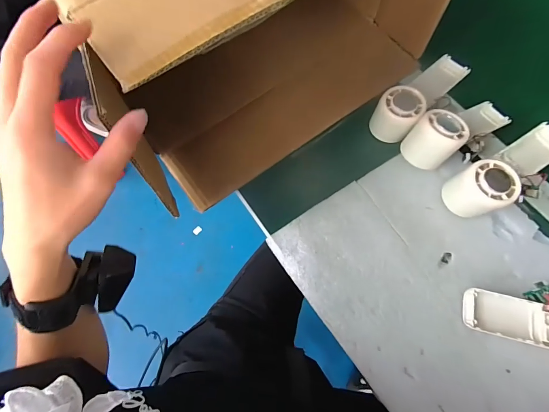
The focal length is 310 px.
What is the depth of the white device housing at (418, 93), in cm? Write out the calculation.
Opposite edges: (372, 136), (451, 58)
True size ≈ 15.2 cm
Size in pixels = √((451 - 372)² + (136 - 58)²) = 111 px
Distance from the camera = focal length · true size / size in pixels = 310 · 15.2 / 111 = 42.5 cm
